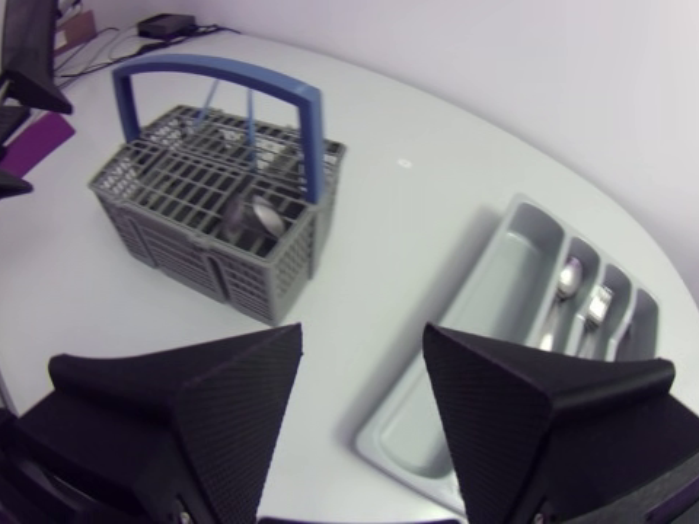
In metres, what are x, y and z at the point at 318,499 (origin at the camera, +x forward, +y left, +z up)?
(0.227, 0.029, -0.202)

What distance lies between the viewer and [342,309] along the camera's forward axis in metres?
0.334

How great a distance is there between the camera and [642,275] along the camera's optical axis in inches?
16.21

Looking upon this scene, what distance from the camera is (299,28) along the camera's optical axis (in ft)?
2.240

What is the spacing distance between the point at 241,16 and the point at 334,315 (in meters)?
0.918

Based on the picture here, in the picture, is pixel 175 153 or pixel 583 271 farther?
pixel 583 271

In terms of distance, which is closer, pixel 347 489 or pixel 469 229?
pixel 347 489

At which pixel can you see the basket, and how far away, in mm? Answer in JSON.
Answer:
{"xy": [257, 284], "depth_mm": 250}

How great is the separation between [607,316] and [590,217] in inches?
8.65

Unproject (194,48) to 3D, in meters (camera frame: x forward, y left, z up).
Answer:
(0.696, 0.436, 0.574)

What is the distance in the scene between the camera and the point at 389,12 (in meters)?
0.546

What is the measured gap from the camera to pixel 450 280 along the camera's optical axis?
36.8cm

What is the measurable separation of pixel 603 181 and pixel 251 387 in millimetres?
746

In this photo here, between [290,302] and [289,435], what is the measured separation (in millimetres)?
127

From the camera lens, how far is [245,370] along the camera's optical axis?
72 mm

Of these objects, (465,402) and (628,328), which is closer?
(465,402)

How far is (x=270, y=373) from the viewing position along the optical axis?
0.089 meters

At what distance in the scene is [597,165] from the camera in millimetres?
520
